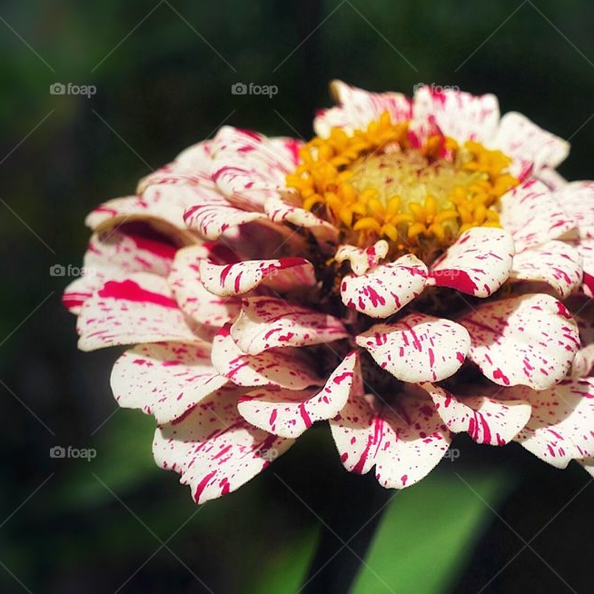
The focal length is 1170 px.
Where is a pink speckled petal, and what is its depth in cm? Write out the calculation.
Position in the image: (216, 446)
Edges: (153, 451), (292, 442)
Apparent size = √((292 - 153)² + (451 - 442)²) = 139 px
True size ≈ 1.6 cm
Distance from the camera = focal length · true size / apparent size = 1170 · 1.6 / 139 = 13.5 cm
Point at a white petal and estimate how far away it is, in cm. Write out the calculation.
Position in the image: (522, 341)
Edges: (459, 321), (579, 347)
Apparent size = √((579 - 459)² + (347 - 321)²) = 123 px
True size ≈ 1.4 cm
Distance from the camera = focal length · true size / apparent size = 1170 · 1.4 / 123 = 13.3 cm
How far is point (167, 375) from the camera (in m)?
0.134
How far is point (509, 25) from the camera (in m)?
0.178
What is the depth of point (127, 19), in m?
0.173
